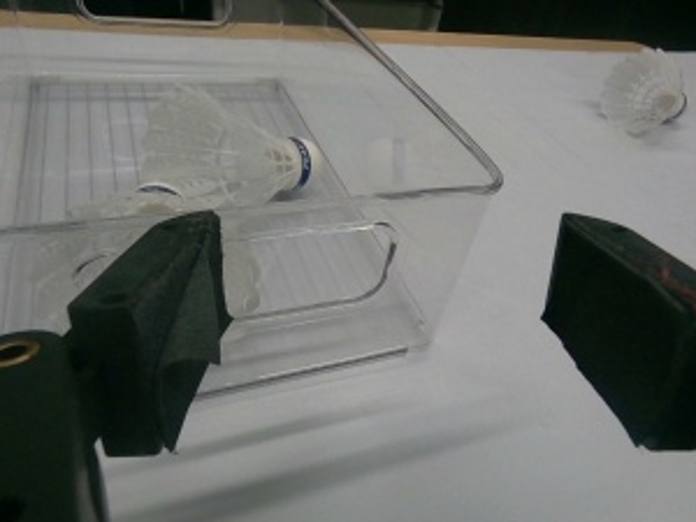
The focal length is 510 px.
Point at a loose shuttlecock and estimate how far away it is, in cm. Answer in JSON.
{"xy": [641, 91], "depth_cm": 41.9}
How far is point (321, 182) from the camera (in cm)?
27.5
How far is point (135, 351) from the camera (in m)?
0.073
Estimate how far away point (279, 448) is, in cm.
16.1
